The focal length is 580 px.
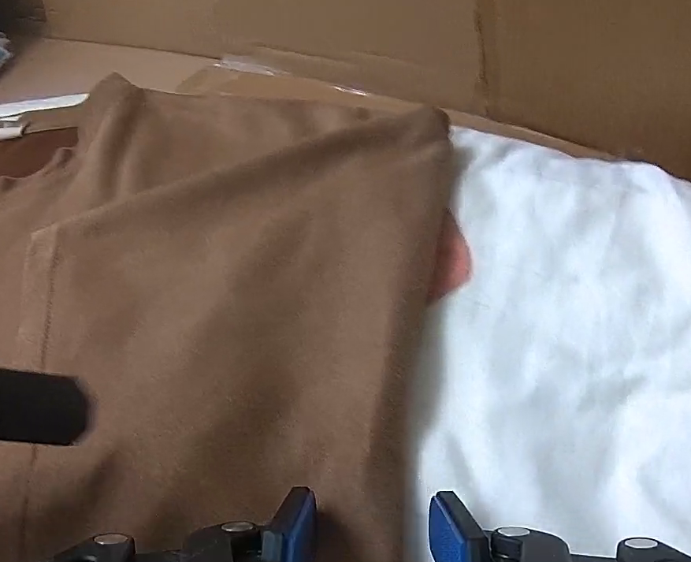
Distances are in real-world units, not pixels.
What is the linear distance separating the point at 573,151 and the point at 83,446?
0.26m

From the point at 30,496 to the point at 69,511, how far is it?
20 millimetres

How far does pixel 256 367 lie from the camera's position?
0.638ft

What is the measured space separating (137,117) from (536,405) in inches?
10.45

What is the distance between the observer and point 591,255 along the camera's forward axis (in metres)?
0.21

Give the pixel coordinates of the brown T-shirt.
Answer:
(201, 272)

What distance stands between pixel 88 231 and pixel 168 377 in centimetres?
10.5

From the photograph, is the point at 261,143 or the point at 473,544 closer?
the point at 473,544

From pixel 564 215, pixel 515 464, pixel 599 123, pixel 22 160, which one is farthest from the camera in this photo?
pixel 22 160

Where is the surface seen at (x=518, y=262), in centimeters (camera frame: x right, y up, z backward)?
(6.5, 0.8, -21.5)

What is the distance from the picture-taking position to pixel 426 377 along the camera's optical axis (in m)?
0.19

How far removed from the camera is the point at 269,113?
0.30 m

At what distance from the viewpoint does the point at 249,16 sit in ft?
1.24

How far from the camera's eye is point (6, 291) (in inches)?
9.62

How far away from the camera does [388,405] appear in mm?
177

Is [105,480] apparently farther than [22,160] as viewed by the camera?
No

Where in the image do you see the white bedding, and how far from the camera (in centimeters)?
[666,335], 18.1 centimeters

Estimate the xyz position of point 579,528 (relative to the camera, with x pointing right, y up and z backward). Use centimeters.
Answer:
(6.8, -7.0, -14.8)

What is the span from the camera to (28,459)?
0.18 metres
